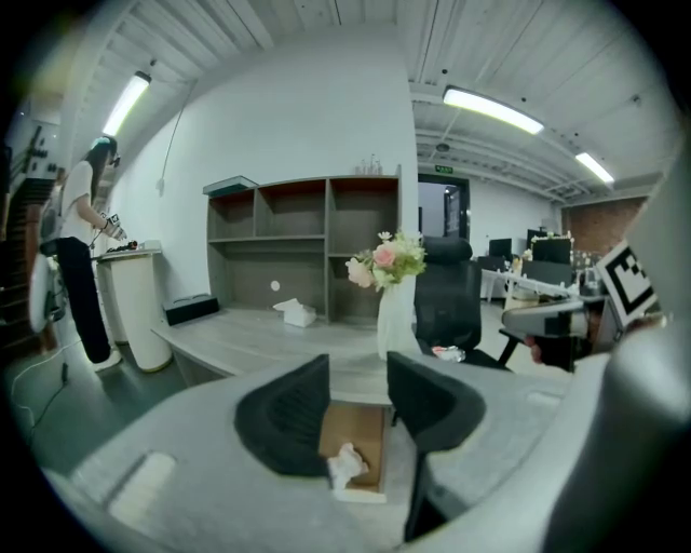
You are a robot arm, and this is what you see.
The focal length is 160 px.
est. distance the surface at x=240, y=344 to the surface at x=431, y=151 (mm) ... 3347
foreground pick, the surface at x=358, y=386 vs the surface at x=302, y=198 ... surface at x=358, y=386
depth reading for the surface at x=349, y=214 (mm) ... 651
